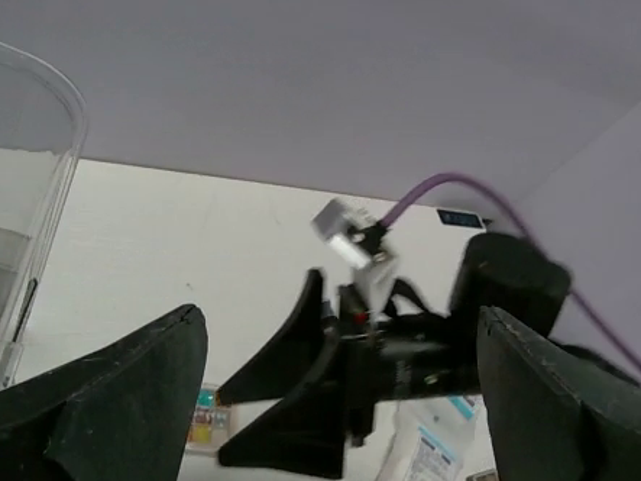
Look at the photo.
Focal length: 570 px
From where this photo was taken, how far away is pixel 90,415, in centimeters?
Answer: 9.0 centimeters.
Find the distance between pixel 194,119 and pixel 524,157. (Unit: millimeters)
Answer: 557 millimeters.
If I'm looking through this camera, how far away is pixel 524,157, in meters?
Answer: 0.946 meters.
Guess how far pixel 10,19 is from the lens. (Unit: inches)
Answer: 21.0 inches.
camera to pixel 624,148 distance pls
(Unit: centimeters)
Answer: 89.9 centimeters.
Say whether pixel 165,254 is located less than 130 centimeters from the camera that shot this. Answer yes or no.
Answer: Yes.
